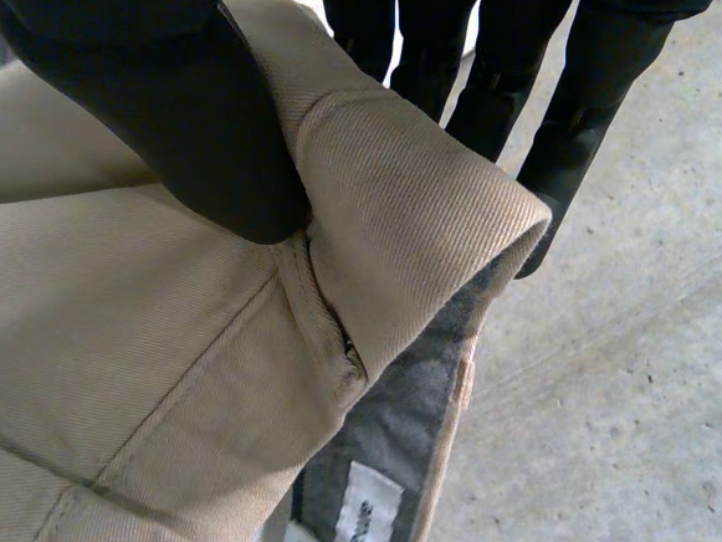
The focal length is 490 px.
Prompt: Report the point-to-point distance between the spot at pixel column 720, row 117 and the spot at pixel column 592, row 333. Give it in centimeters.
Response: 36.2cm

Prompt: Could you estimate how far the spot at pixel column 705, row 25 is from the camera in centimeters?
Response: 73.3cm

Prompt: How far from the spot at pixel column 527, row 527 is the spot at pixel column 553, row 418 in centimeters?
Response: 13.8cm

